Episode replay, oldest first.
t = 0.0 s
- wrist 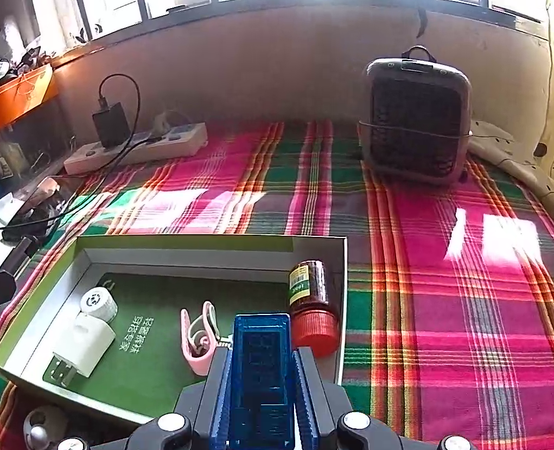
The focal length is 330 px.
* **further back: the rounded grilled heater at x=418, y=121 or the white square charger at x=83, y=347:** the rounded grilled heater
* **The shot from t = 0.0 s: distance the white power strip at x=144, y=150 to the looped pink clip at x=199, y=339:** 14.5in
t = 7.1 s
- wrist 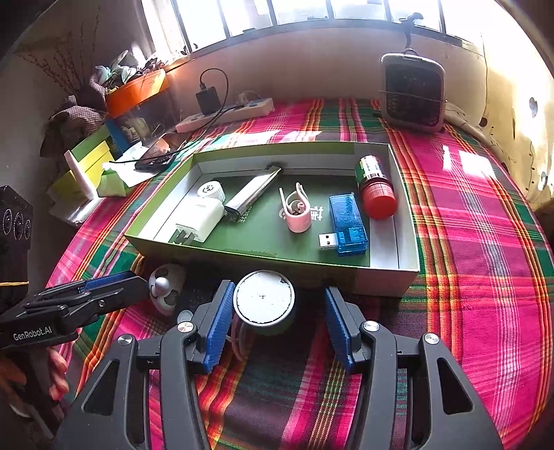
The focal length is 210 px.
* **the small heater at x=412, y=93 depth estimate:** 9.1in
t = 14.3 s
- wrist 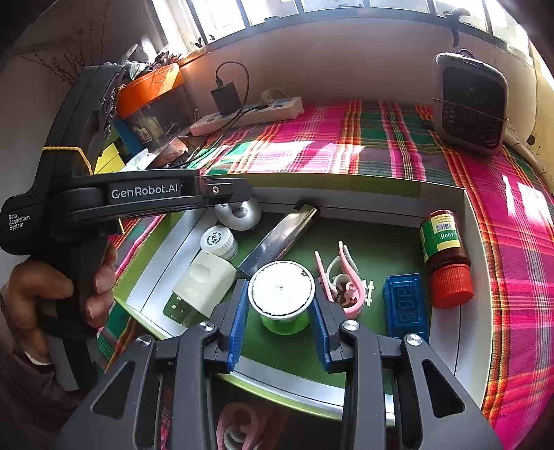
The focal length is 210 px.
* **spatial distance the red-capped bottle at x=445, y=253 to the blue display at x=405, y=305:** 1.5in
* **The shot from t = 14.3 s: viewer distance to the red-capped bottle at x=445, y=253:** 3.6in
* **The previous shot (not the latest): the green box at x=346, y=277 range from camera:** 4.6in
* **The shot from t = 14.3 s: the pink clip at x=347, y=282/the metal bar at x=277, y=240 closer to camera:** the pink clip
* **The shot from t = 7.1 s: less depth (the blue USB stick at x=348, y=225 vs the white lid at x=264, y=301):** the white lid
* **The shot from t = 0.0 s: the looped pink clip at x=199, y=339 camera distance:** 7.8in
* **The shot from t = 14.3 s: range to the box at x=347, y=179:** 5.9in
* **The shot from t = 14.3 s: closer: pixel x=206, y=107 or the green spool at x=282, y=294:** the green spool at x=282, y=294
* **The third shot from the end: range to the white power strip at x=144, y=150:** 18.7in
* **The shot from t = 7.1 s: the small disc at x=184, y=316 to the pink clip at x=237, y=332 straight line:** 1.5in
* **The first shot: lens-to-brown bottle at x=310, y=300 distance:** 7.6in
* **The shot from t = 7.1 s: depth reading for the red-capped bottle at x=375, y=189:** 6.0in
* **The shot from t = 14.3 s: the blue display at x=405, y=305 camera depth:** 3.8in
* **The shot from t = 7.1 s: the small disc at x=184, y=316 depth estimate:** 4.9in
